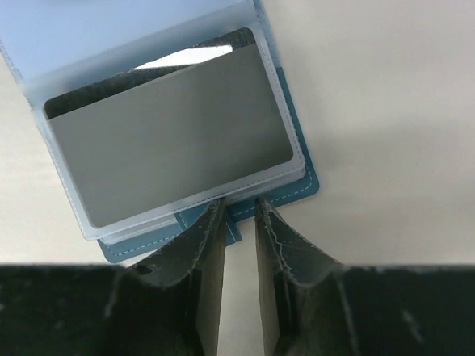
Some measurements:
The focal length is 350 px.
> Where does the wallet @ (x=136, y=47) sit laterally compared with the fingertips?
39 mm to the left
> In the approach direction, what's the distance between the fingertips and the wallet @ (x=136, y=47)?
roughly 36 mm
